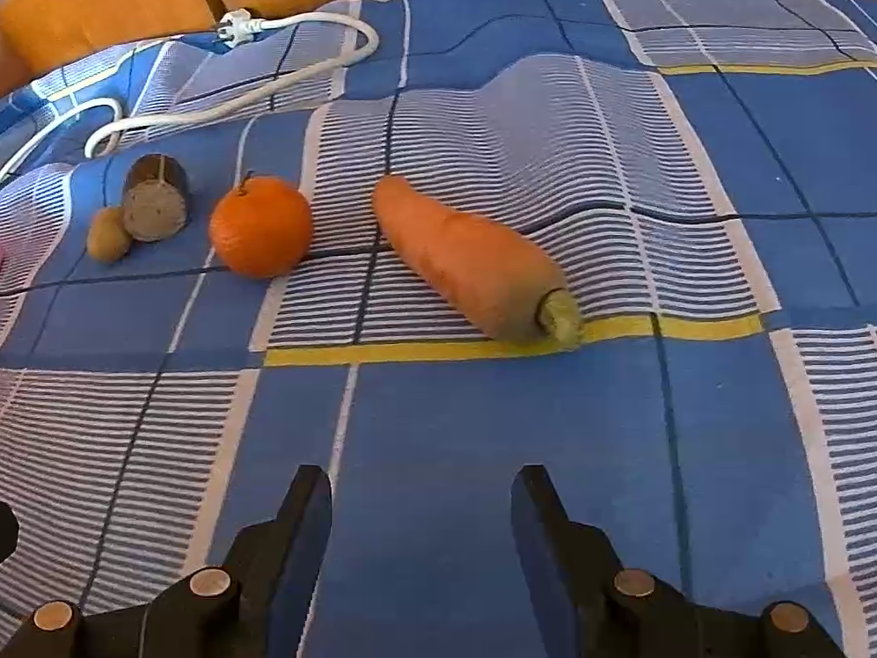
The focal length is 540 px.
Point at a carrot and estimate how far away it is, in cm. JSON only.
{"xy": [498, 278], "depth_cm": 14.5}
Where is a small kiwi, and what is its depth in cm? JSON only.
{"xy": [106, 242], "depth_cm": 22.6}
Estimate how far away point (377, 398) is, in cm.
15.8
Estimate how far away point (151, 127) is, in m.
0.270
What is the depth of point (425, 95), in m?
0.241
